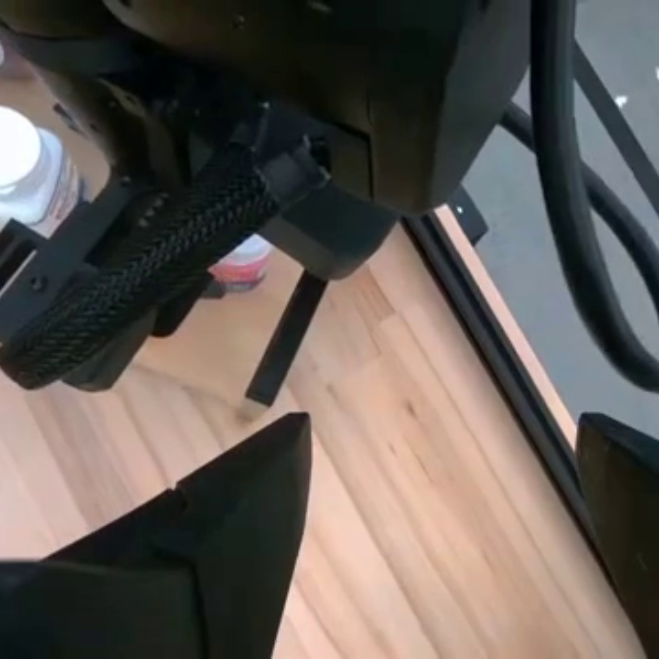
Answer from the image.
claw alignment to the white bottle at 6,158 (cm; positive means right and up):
(-18.4, +3.6)
